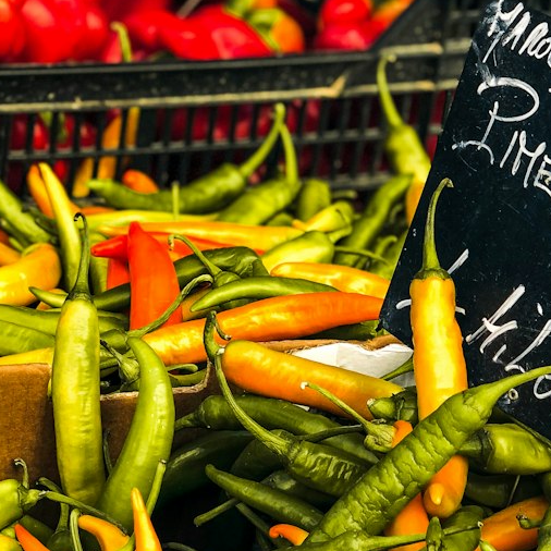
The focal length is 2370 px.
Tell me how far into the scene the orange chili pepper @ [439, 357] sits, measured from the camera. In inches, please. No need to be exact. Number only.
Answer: 32
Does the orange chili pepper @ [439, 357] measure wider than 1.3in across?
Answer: no
